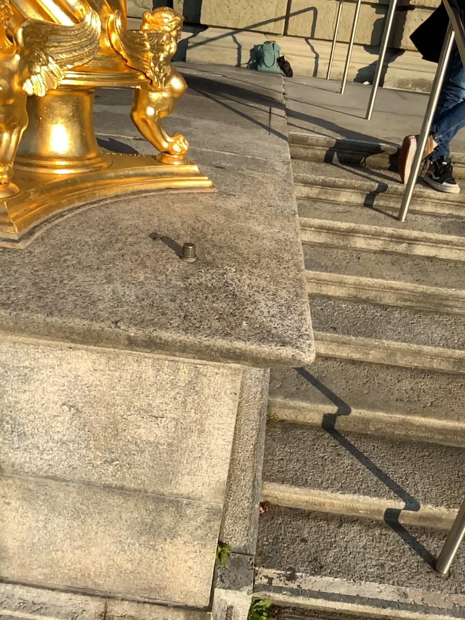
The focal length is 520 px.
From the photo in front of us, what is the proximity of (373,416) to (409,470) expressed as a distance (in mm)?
228

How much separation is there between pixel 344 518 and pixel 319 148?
2.04 meters

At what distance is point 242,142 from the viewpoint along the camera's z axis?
7.75 feet

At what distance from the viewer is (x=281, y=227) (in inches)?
55.9

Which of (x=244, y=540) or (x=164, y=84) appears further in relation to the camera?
(x=244, y=540)

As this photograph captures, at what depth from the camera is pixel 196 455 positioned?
1188 mm

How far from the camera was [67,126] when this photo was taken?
4.51ft

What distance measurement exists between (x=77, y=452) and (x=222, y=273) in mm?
549

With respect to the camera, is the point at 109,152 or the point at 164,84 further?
the point at 109,152

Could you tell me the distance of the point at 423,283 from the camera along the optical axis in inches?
96.0

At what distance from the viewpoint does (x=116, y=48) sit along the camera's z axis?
4.16ft

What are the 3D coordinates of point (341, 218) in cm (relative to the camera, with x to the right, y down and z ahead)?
(58, -45, 271)

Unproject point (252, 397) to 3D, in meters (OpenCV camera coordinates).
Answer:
(0.05, 0.23, 1.27)

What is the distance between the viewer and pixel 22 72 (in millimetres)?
1125

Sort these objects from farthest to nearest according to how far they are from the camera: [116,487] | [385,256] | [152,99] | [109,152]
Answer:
[385,256] → [109,152] → [152,99] → [116,487]

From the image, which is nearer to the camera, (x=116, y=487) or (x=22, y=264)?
(x=22, y=264)

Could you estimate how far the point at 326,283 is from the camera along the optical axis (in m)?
2.40

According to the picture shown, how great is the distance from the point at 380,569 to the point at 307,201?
1.82 m

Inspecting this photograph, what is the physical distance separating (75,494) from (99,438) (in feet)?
0.67

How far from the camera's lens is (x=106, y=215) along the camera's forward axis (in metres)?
1.33

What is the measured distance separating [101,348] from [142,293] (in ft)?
0.50

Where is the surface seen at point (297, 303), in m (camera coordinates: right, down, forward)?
(0.13, 0.00, 1.04)

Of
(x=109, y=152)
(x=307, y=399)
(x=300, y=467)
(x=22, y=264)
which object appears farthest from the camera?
(x=307, y=399)
